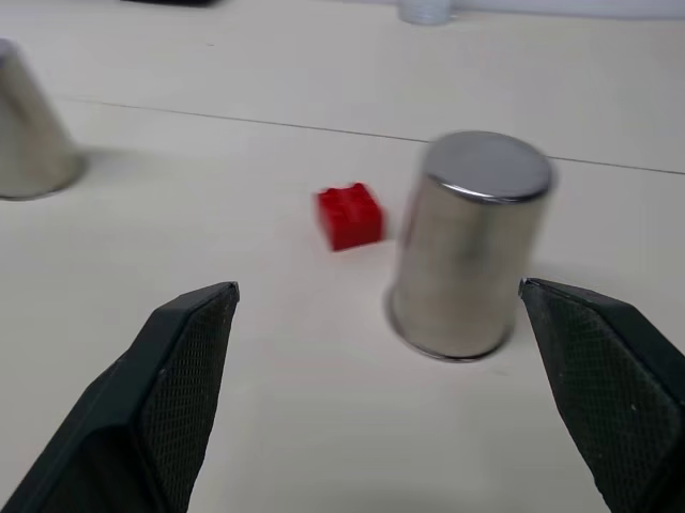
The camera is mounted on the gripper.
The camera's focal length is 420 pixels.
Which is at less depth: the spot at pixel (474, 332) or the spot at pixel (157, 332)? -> the spot at pixel (157, 332)
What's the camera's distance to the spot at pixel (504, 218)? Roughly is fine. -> 6 inches
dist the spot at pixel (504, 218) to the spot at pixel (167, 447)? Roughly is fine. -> 5 inches
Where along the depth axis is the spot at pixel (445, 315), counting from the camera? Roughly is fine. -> 7 inches
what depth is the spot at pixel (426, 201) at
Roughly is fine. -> 6 inches
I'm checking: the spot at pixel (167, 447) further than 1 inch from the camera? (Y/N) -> Y
